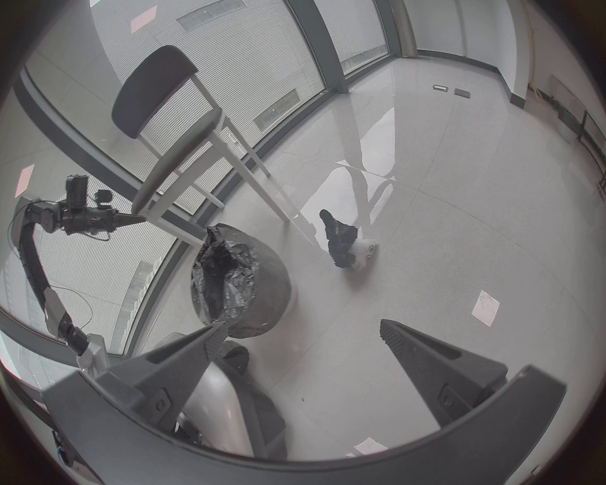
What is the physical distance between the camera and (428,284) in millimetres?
352

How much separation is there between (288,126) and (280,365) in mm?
1262

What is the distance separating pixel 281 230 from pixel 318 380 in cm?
51.6

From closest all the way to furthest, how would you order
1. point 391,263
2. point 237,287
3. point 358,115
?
point 237,287 < point 391,263 < point 358,115

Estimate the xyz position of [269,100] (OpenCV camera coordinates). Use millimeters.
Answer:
(-215, -916, 833)

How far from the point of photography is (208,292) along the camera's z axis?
0.34 metres

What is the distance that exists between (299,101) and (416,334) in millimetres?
1395

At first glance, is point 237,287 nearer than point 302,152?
Yes

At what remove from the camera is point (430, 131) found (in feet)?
1.74

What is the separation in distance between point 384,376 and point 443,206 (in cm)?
51.1

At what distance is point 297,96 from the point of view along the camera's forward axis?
921mm

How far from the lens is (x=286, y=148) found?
0.90 m

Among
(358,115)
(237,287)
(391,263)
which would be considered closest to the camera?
(237,287)

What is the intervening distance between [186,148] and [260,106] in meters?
0.84

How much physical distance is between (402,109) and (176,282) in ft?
5.39

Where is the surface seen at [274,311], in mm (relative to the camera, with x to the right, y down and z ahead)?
(-64, 155, 353)

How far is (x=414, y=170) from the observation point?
497mm

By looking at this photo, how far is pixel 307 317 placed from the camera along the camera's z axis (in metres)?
0.46

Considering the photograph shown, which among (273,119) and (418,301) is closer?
(418,301)

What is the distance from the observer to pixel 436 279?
1.138ft

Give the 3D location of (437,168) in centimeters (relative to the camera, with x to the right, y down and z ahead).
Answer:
(49.4, -27.4, 45.9)

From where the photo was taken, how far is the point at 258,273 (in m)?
0.31
